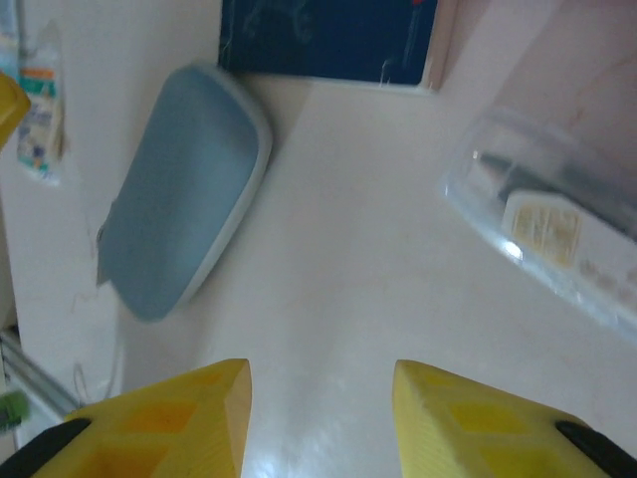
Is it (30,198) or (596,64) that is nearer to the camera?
(596,64)

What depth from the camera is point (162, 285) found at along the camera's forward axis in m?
0.255

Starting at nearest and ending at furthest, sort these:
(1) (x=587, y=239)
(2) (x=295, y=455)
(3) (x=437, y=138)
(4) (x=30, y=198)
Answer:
(1) (x=587, y=239) < (3) (x=437, y=138) < (2) (x=295, y=455) < (4) (x=30, y=198)

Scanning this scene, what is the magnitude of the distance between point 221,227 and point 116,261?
0.094 meters

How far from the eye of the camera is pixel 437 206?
17.9cm

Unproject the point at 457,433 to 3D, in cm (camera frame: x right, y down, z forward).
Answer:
(2.2, 3.1, 6.1)

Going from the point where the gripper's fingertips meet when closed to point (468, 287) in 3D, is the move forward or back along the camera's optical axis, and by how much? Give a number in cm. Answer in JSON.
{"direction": "forward", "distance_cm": 8.4}

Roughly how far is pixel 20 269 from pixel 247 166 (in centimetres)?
42.8

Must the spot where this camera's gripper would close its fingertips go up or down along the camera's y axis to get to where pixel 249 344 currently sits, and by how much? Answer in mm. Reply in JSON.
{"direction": "down", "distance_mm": 38}

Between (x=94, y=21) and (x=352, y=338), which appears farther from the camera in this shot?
(x=94, y=21)

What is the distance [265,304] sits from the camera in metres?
0.252

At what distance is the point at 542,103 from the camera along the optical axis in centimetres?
14.9

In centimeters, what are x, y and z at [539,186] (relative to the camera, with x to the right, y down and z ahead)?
(8.4, -2.0, 14.5)

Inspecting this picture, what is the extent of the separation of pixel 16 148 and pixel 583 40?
1.615ft

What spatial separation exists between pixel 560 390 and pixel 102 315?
38.0 centimetres

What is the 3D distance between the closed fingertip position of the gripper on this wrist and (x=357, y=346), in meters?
0.129

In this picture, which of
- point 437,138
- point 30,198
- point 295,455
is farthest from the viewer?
point 30,198

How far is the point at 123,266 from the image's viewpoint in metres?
0.263

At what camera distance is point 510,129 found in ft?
0.513

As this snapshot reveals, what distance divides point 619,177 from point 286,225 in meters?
0.157

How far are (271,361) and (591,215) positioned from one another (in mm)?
198

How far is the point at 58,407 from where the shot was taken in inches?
19.34

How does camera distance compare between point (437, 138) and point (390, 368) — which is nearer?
point (437, 138)

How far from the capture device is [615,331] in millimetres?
149

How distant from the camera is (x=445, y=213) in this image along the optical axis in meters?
0.178

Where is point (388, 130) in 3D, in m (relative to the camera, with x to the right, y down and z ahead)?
(0.034, -0.051, 0.186)

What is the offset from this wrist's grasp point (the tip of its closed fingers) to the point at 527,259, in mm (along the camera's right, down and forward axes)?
(79, -26, 54)
